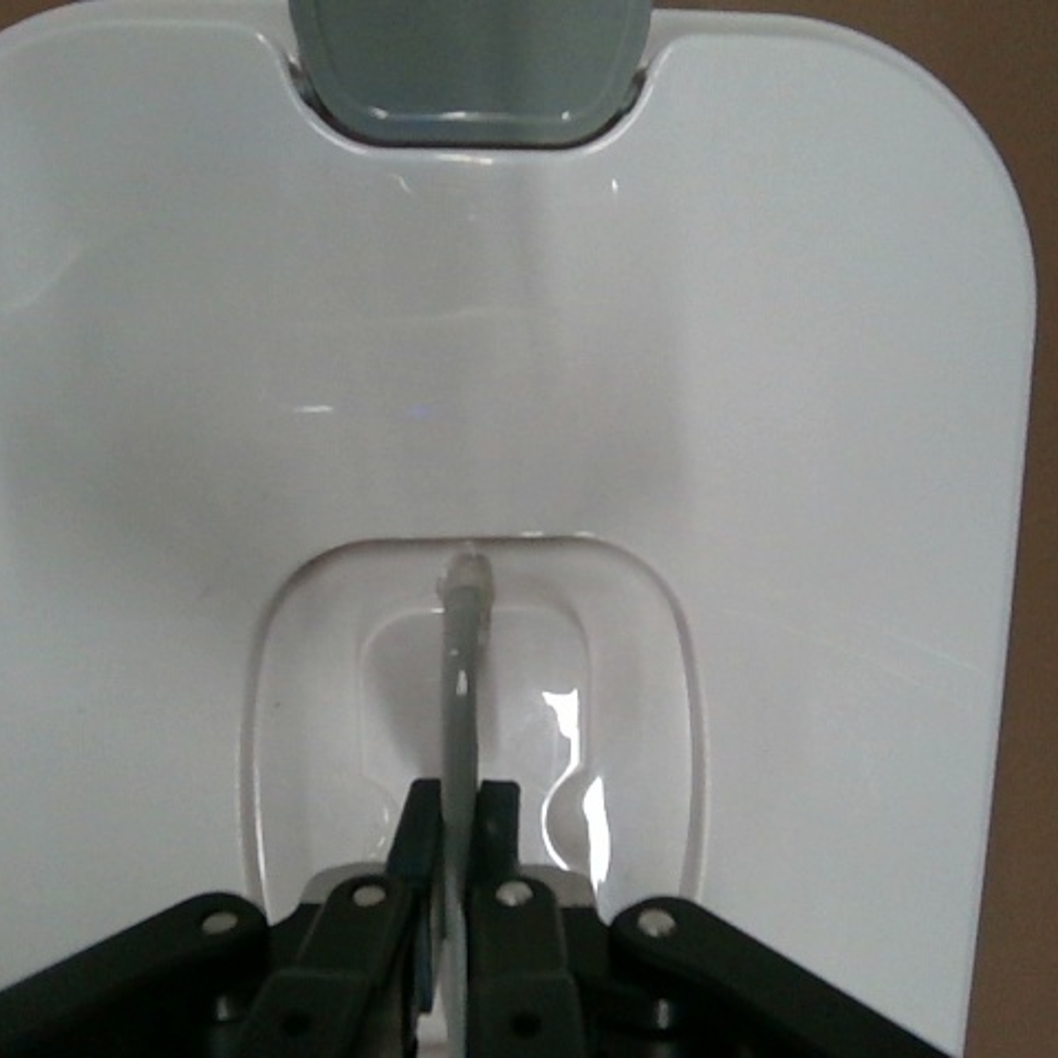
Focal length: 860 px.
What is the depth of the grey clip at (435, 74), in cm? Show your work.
Actual size ≈ 6.2 cm
Edges: (294, 74), (640, 74)
Apparent size = 640 - 294 = 346 px
Distance = focal length · actual size / apparent size = 860 · 6.2 / 346 = 15.4 cm
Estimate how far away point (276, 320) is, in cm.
15.7
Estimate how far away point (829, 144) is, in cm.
15.8
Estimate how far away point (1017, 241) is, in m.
0.164
